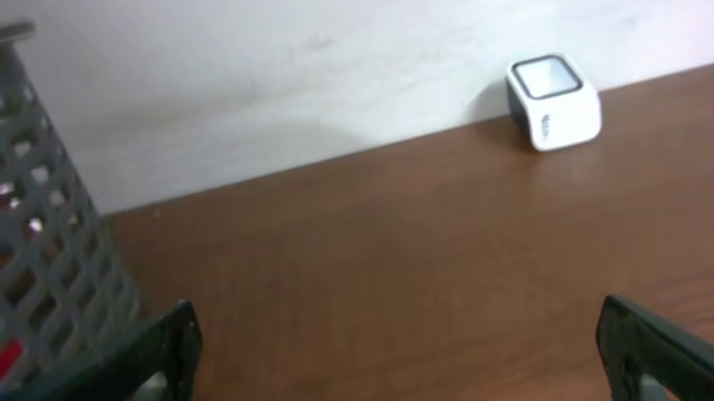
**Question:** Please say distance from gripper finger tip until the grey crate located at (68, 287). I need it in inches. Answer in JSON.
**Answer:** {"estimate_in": 12}

